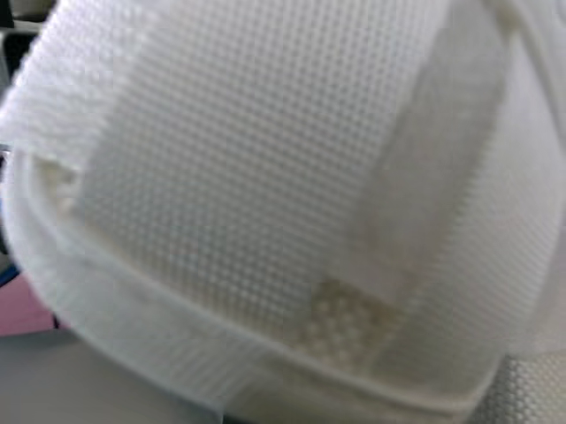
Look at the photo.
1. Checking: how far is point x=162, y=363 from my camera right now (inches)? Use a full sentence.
Point x=162, y=363 is at a depth of 5.3 in.
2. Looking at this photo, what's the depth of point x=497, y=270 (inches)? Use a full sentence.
The camera sees point x=497, y=270 at a depth of 4.9 in.
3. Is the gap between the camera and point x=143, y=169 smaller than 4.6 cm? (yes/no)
no
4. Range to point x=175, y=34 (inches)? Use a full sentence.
The range from the camera to point x=175, y=34 is 2.7 in.
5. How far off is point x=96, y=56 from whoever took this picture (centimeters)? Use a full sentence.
Seen from the camera, point x=96, y=56 lies at a depth of 7.2 cm.
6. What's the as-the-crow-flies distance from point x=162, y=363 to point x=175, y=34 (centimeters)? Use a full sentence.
Point x=162, y=363 and point x=175, y=34 sit about 11.7 cm from each other.
